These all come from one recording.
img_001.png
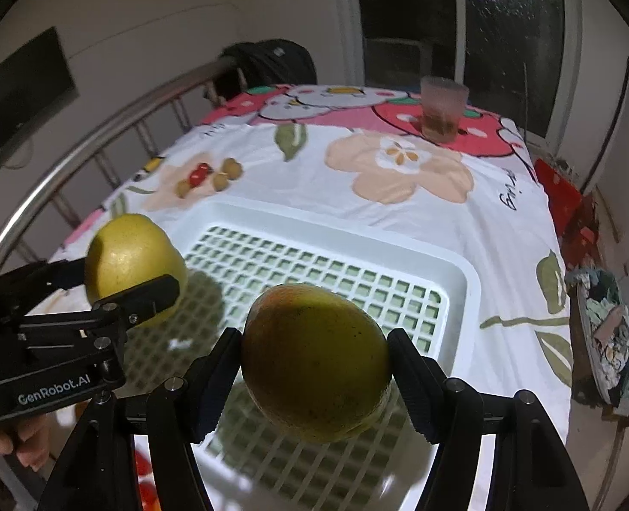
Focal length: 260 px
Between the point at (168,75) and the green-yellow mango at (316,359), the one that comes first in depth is the green-yellow mango at (316,359).
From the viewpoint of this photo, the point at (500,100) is 47.4 inches away.
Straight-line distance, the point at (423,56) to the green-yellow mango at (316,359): 81.3 inches.
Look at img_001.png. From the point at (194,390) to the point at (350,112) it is 22.4 inches.
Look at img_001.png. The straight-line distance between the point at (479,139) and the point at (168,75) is 64.7 inches.
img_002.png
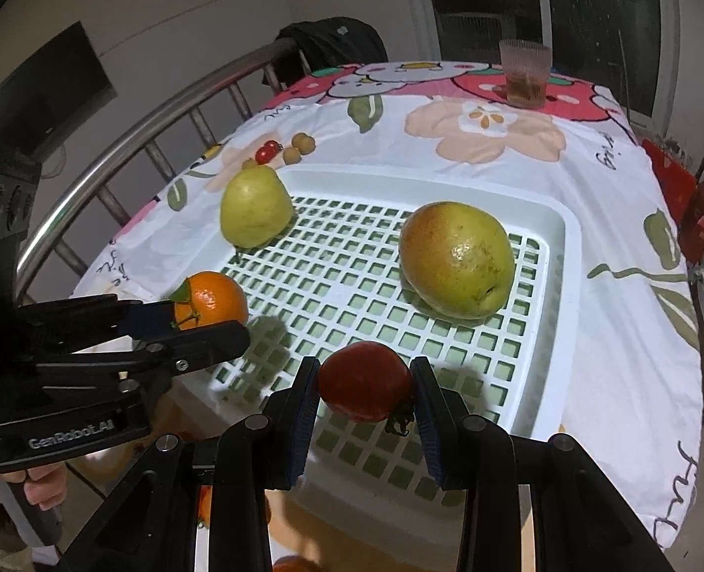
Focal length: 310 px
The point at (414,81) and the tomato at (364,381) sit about 24.8 inches from each other.
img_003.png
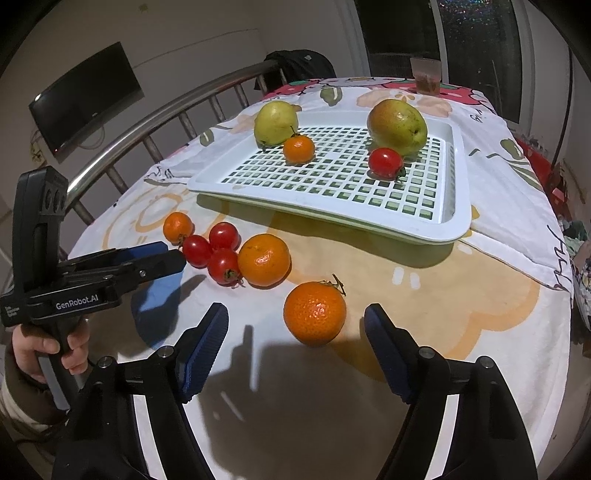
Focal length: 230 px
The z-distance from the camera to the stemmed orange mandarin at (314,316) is 4.8 inches.
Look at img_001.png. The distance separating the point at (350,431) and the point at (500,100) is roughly 79.1 inches.
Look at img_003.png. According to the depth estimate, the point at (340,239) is 7.3 inches from the camera.
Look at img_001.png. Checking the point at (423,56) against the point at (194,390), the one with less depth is the point at (194,390).
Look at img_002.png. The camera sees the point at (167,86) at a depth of 45.8 inches.
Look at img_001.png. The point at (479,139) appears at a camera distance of 15.9 inches.
